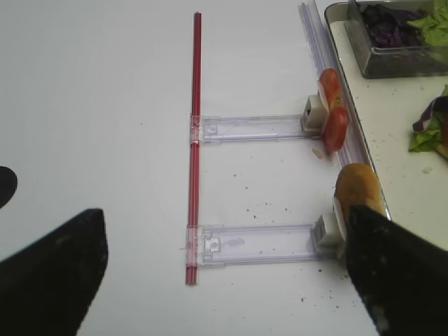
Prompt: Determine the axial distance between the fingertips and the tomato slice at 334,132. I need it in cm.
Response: 22.5 centimeters

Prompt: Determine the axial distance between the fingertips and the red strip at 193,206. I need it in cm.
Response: 20.7 centimeters

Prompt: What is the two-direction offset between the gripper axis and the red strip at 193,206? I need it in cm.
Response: left: 3.1 centimeters, down: 11.2 centimeters

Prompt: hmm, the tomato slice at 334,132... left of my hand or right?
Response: right

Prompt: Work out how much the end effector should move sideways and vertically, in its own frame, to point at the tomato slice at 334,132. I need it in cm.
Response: right: 11.2 centimeters, down: 3.8 centimeters

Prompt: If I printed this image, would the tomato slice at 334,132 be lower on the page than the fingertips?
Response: no

